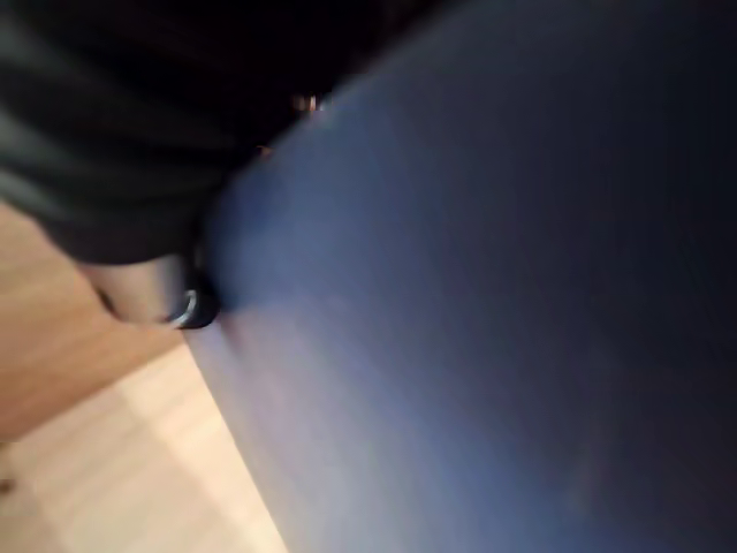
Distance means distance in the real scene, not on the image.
Input: distance between the point at (489, 442) and the point at (617, 116)?
Output: Best guess: 1.8 inches.
Input: What's the range from the camera to the point at (617, 116)?
Output: Close to 1.2 inches.
Input: Who's closer to the camera, the point at (430, 272) or the point at (294, 495)?
Output: The point at (430, 272).
Input: If I'm looking through this camera, how far away is the point at (489, 442)?
Output: Maybe 2.2 inches.
